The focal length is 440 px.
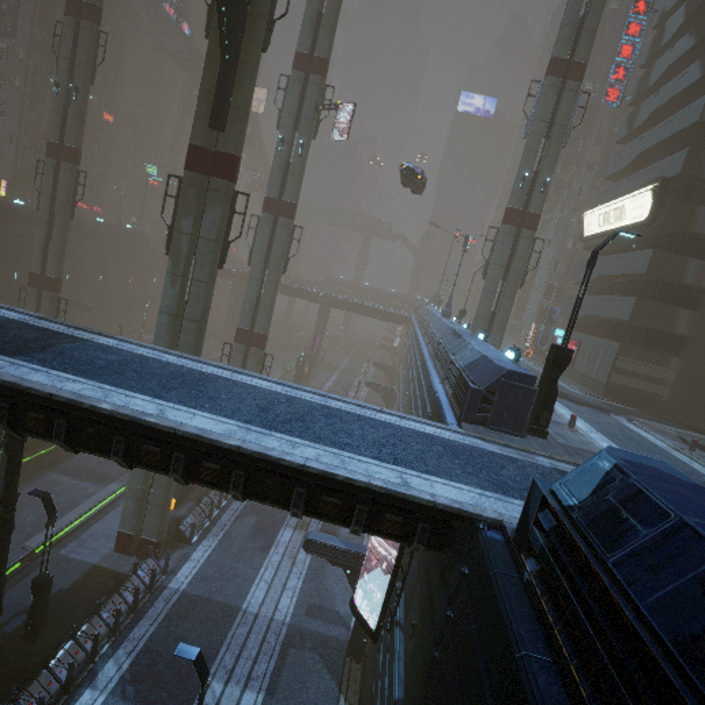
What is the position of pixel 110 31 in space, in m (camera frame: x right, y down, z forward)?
(-32.46, -43.27, 58.88)

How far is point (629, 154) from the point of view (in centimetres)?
3215

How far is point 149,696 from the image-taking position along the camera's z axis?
1550 centimetres

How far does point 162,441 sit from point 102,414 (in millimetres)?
1397

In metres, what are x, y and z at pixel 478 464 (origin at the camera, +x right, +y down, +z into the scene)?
(3.01, 2.66, 10.30)

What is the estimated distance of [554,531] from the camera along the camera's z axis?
19.6 feet

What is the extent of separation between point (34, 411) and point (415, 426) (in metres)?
8.99

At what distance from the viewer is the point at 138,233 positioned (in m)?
61.4

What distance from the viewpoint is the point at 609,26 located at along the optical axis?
160ft

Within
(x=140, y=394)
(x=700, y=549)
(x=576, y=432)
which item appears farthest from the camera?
(x=576, y=432)

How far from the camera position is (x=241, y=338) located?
99.6 ft

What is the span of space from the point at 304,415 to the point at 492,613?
5879mm

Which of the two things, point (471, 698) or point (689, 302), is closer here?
point (471, 698)

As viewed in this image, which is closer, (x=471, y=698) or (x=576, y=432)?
(x=471, y=698)

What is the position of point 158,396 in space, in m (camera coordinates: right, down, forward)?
(-4.19, 0.95, 9.61)

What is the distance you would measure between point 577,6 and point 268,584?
3657 cm

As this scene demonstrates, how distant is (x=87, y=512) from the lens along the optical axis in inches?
969

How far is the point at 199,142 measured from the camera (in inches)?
714

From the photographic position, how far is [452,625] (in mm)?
8004

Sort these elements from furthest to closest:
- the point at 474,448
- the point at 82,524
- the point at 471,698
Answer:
the point at 82,524 > the point at 474,448 > the point at 471,698

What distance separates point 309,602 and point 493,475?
51.4 feet

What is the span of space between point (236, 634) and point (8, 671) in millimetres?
7601

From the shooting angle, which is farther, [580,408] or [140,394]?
[580,408]
